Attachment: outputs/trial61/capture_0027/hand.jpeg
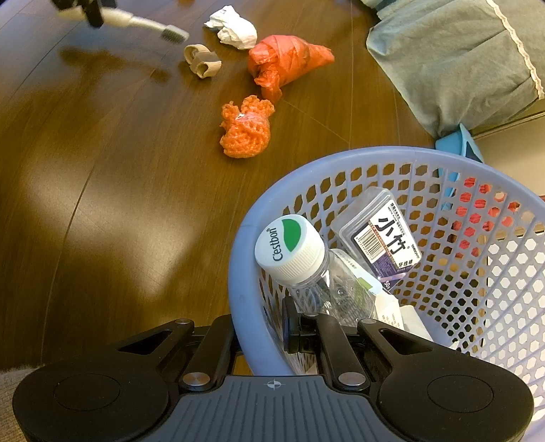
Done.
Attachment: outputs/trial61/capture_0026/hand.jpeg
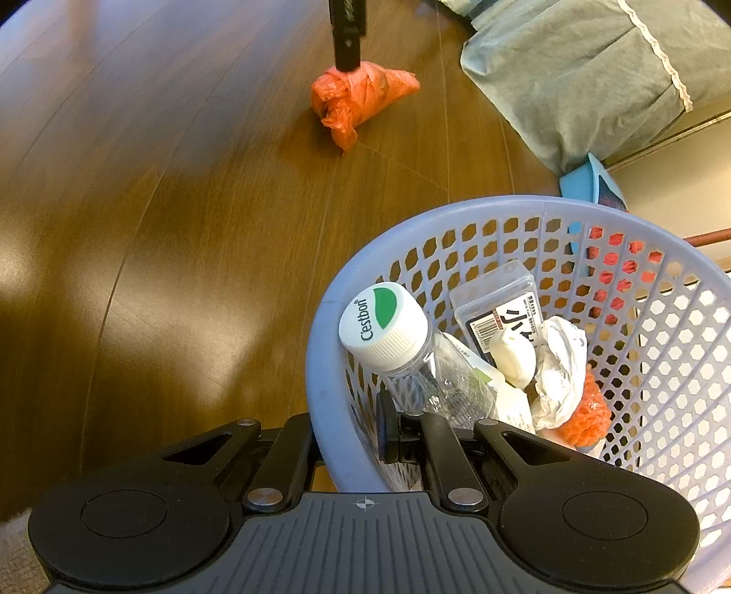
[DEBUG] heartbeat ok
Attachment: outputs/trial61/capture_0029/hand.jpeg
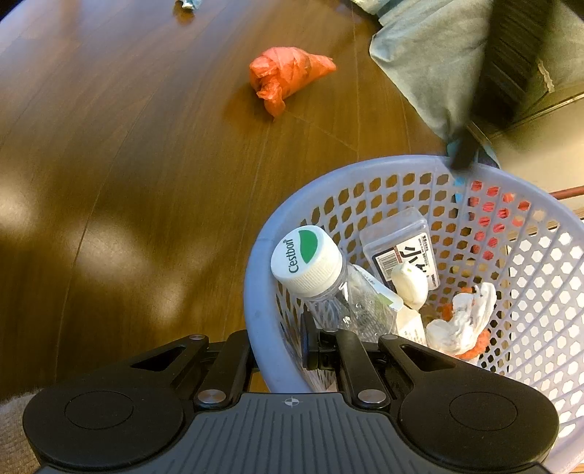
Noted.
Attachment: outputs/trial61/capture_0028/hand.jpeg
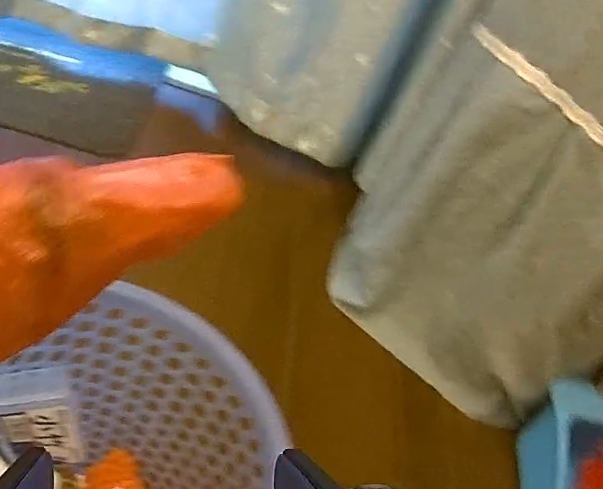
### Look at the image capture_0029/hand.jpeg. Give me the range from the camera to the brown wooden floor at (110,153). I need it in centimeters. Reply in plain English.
The brown wooden floor at (110,153) sits about 20.1 centimetres away.

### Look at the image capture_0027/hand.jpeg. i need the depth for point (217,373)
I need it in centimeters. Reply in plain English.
Its depth is about 5.8 centimetres.

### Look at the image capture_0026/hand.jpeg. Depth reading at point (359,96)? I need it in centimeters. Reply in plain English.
26.1 centimetres.

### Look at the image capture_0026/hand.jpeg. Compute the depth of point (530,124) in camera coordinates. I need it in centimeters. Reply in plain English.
Somewhere near 52.3 centimetres.

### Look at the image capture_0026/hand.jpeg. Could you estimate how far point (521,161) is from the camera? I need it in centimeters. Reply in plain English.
About 50.8 centimetres.

